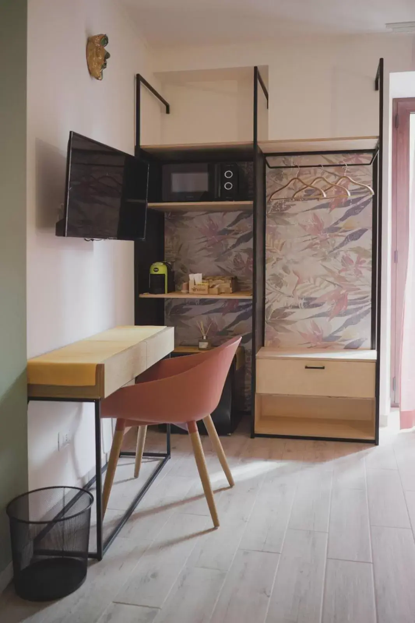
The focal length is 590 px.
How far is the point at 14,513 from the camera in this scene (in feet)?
6.79

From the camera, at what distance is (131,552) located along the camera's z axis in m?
2.29

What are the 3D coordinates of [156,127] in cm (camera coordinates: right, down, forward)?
(-36, -131, 420)

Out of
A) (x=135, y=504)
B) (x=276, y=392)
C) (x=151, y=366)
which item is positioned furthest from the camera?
(x=276, y=392)

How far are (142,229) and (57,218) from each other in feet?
2.47

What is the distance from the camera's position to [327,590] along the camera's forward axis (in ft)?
6.65

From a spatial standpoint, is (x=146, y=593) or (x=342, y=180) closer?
(x=146, y=593)

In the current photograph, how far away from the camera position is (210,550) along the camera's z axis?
2311 mm

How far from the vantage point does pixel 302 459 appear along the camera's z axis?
133 inches

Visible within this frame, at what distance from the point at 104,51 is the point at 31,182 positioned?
1.04 meters

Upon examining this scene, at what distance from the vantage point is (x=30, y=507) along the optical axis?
223 cm

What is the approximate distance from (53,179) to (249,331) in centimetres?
213

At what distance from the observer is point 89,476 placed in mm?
3035

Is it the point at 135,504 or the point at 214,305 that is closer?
the point at 135,504

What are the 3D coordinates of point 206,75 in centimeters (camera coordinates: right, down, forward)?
(0, -166, 415)

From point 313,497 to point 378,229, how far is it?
68.2 inches

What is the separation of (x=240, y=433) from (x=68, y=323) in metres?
1.64

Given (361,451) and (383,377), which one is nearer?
(361,451)

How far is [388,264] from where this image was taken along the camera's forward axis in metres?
4.03

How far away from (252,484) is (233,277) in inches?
63.5

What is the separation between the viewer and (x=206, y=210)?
423cm

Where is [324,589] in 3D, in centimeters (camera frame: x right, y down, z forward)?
(41, 96, 204)

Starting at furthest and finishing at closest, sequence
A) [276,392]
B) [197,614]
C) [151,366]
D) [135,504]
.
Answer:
[276,392] → [151,366] → [135,504] → [197,614]
